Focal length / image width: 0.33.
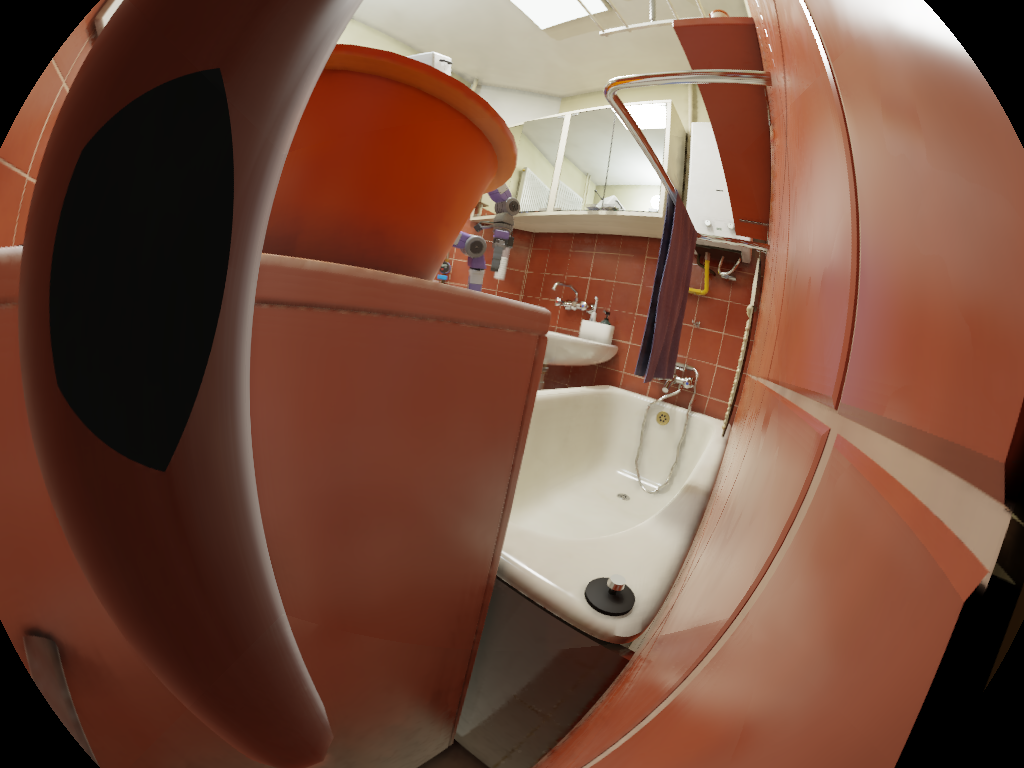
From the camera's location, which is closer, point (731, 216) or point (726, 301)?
point (731, 216)

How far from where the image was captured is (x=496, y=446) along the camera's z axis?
0.244m

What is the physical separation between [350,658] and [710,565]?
0.252 meters

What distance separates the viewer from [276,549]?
0.127 metres

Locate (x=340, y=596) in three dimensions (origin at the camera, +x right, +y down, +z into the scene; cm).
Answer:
(-10.6, 13.2, 16.3)

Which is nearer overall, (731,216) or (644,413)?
(731,216)

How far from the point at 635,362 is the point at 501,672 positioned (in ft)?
4.993

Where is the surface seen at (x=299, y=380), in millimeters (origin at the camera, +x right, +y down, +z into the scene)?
(-90, -1, 125)

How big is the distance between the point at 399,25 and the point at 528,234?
1.626 meters

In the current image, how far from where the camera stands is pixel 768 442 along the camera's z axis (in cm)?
8.4

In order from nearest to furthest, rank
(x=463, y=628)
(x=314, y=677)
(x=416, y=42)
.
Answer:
1. (x=314, y=677)
2. (x=463, y=628)
3. (x=416, y=42)

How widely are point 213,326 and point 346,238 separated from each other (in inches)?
9.00

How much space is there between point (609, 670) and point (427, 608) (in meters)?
0.188

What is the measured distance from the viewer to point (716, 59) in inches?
10.71

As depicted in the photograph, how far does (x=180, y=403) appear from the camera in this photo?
0.020m

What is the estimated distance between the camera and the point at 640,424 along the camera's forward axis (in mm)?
1542

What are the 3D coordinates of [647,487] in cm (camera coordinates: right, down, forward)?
(63.1, 48.2, 144.6)

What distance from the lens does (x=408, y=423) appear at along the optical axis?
0.582 ft

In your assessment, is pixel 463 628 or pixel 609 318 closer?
pixel 463 628

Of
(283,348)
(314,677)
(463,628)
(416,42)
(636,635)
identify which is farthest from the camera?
(416,42)

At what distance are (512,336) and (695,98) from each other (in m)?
2.138

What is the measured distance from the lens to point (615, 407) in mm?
1582

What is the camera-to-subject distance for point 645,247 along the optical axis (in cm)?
155.0
